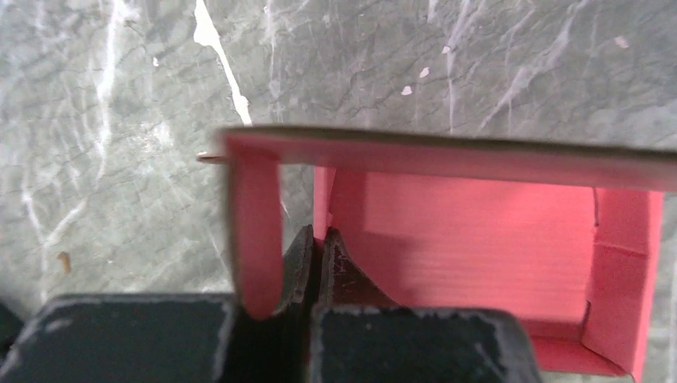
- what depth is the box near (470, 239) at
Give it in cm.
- 15.2 centimetres.
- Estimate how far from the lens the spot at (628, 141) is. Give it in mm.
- 149 millimetres.
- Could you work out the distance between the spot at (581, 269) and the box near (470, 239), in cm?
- 5.2 centimetres.
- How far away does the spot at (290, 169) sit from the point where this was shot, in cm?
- 15.3 centimetres.
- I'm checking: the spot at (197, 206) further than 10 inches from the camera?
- No.
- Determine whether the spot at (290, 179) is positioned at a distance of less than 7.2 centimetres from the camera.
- No.
